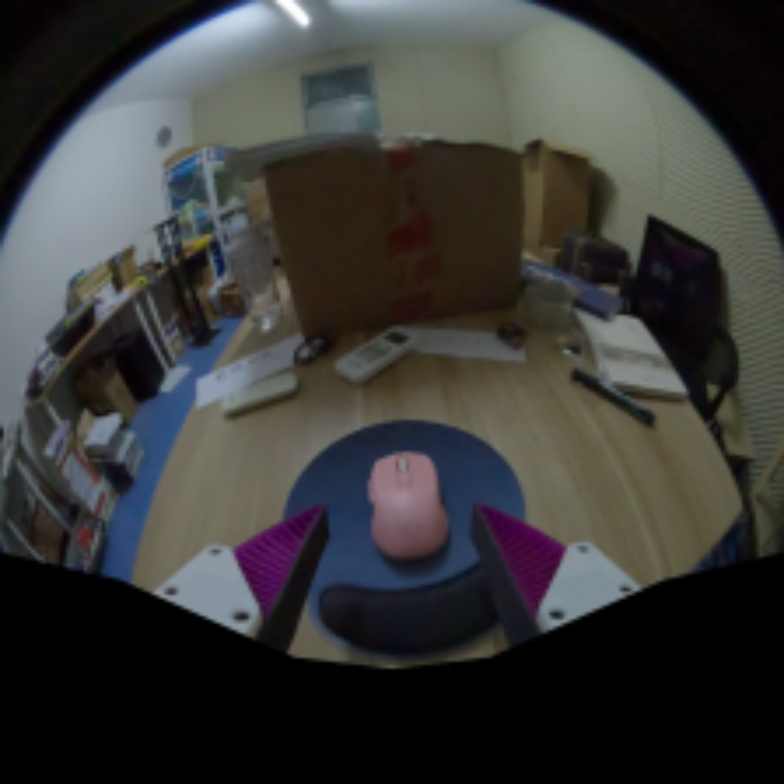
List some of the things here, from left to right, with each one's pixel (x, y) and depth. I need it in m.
1. white paper sheet: [229, 379]; 0.465 m
2. cardboard box: [232, 302]; 2.392 m
3. clear plastic bottle: [250, 257]; 0.486 m
4. cardboard box: [253, 190]; 2.460 m
5. white remote control: [264, 390]; 0.411 m
6. white remote control: [365, 362]; 0.432 m
7. cardboard box: [365, 236]; 0.420 m
8. pink computer mouse: [411, 523]; 0.221 m
9. white paper sheet: [432, 341]; 0.485 m
10. dark blue mouse pad: [474, 474]; 0.289 m
11. cardboard box: [544, 253]; 1.786 m
12. cardboard box: [558, 183]; 1.496 m
13. black marker pen: [589, 383]; 0.360 m
14. white book: [628, 358]; 0.380 m

